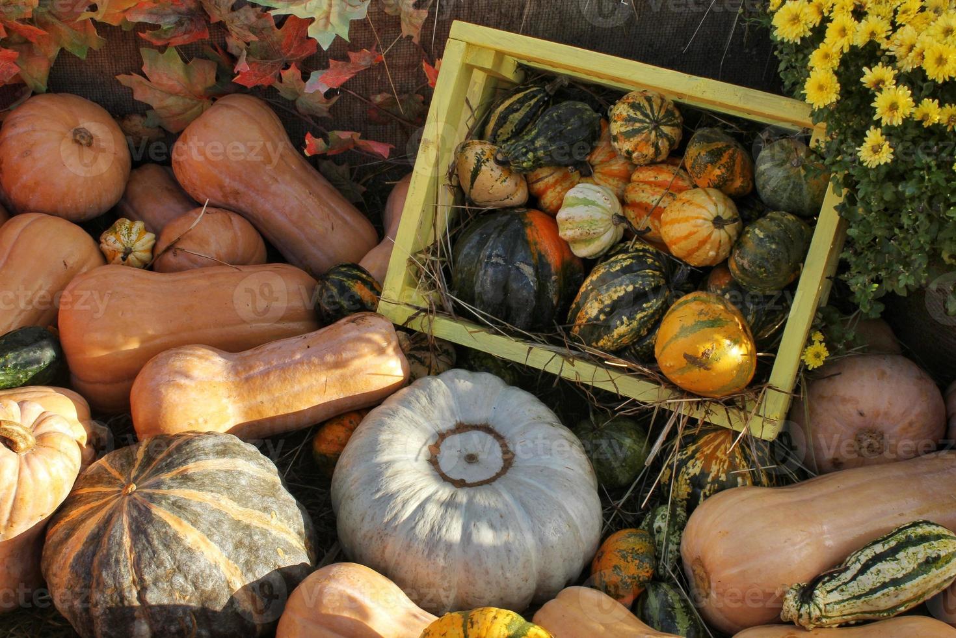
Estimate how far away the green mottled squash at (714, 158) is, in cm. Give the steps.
Opposite edges: (683, 163), (752, 163)
Physical span ≈ 23.9 cm
Span in pixels = 752 - 683 = 69 px
Focal length ≈ 800 px
Depth = focal length · physical span / span in pixels = 800 · 23.9 / 69 = 277.1 cm
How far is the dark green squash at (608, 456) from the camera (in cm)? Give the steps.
Opposite edges: (594, 415), (629, 485)
Physical span ≈ 28.4 cm
Span in pixels = √((629 - 594)² + (485 - 415)²) = 78 px
Depth = focal length · physical span / span in pixels = 800 · 28.4 / 78 = 291.3 cm
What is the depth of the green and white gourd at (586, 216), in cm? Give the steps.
Opposite edges: (591, 183), (591, 258)
Physical span ≈ 27.1 cm
Span in pixels = 258 - 183 = 75 px
Depth = focal length · physical span / span in pixels = 800 · 27.1 / 75 = 289.1 cm
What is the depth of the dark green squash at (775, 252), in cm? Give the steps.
Opposite edges: (784, 211), (755, 292)
Physical span ≈ 28.1 cm
Span in pixels = √((784 - 755)² + (292 - 211)²) = 86 px
Depth = focal length · physical span / span in pixels = 800 · 28.1 / 86 = 261.4 cm
